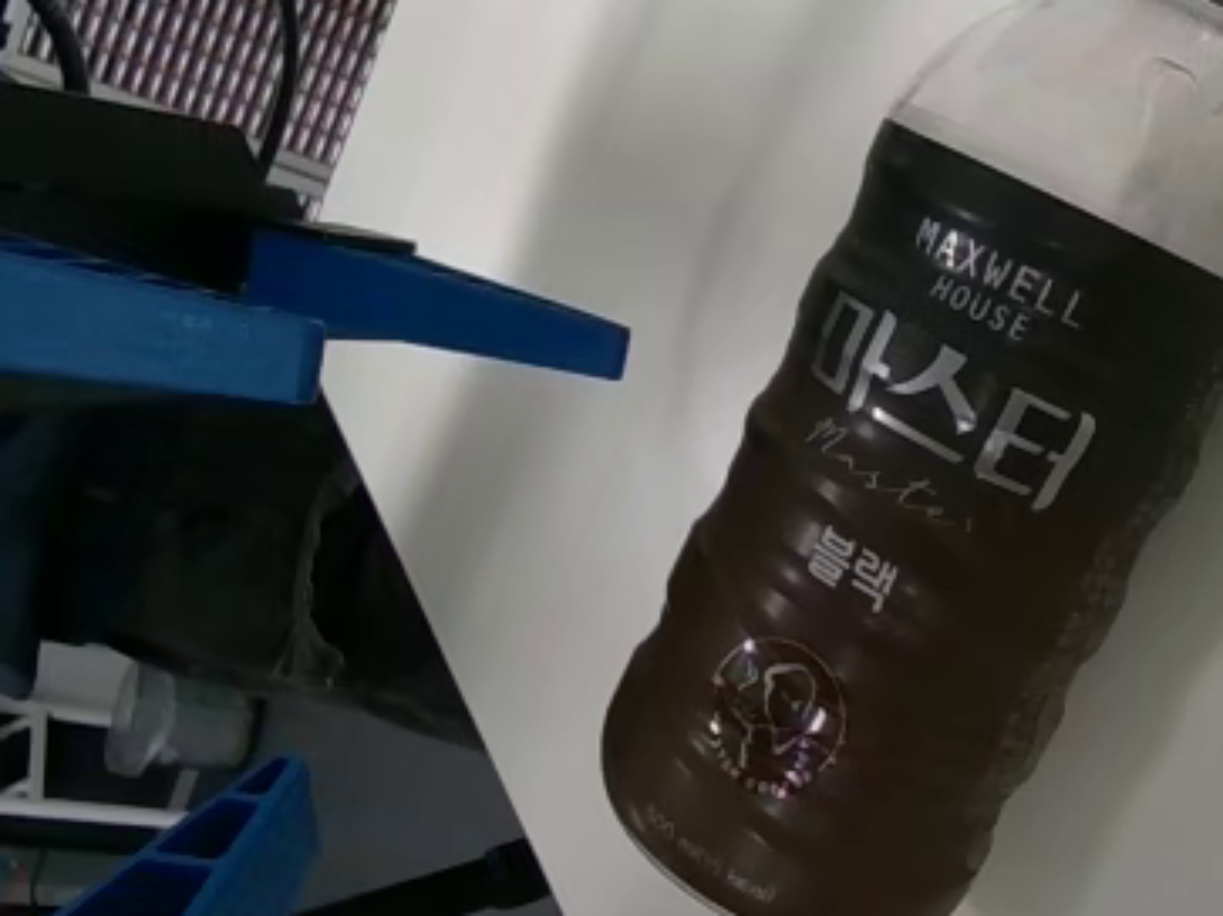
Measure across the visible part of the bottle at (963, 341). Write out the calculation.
Physical span ≈ 6.6 cm
Endpoints: (815, 267), (1195, 457)
Span in the image = sqrt((1195 - 815)^2 + (457 - 267)^2) = 425 px
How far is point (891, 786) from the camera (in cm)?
19.9
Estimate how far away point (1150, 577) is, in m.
0.227
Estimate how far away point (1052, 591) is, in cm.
19.6
